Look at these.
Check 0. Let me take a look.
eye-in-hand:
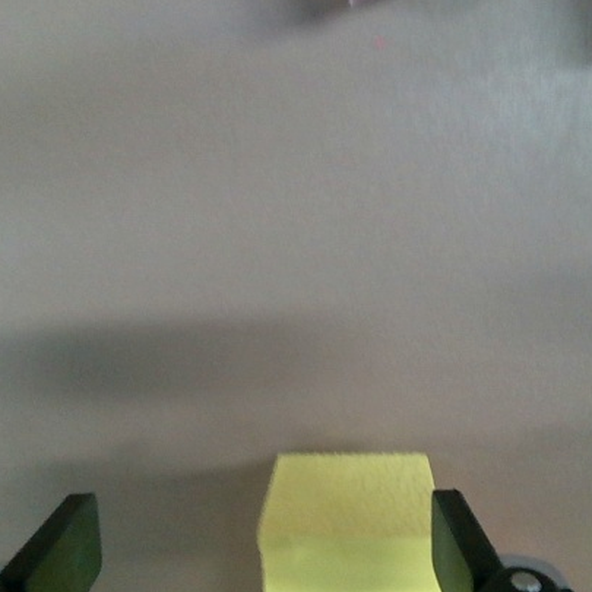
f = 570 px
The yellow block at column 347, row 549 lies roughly 3 centimeters from the fingertips.
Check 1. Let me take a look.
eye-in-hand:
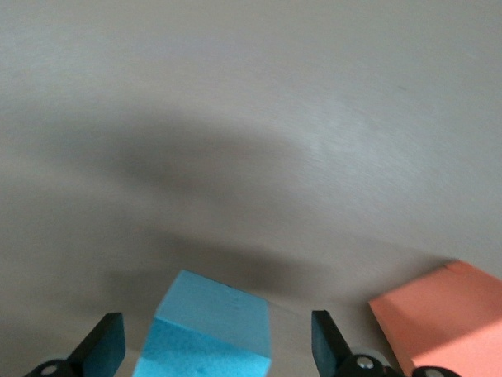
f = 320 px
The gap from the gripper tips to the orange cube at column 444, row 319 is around 11 centimeters.
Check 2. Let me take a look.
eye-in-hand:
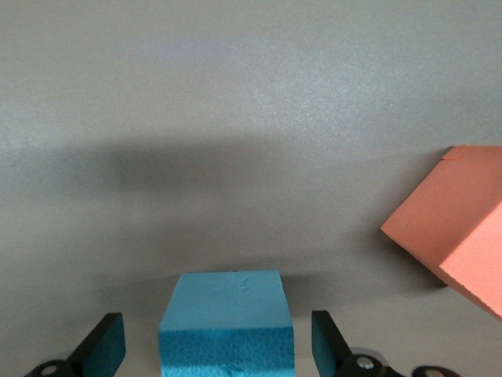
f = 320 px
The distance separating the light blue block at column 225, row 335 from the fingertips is 3 centimeters.
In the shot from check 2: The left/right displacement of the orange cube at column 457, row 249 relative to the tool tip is 10 centimeters to the right.
